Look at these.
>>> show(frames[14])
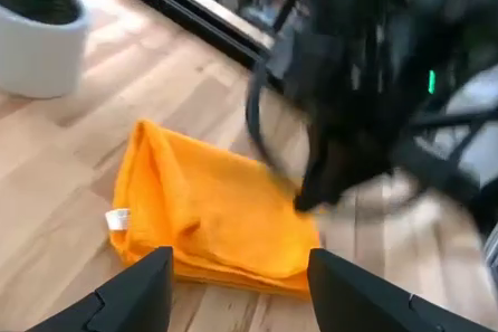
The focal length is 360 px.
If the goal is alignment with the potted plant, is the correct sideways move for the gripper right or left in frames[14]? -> left
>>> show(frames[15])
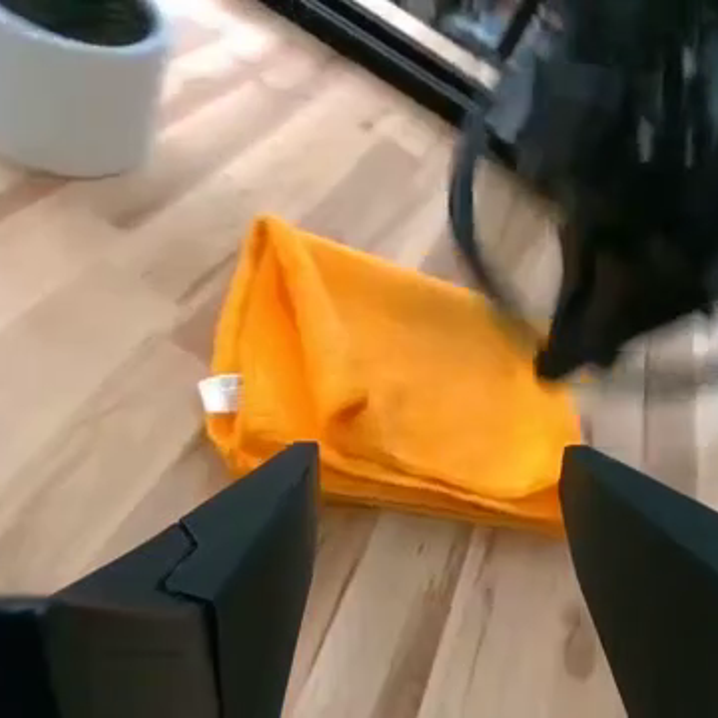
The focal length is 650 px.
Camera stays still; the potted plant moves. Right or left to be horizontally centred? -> right
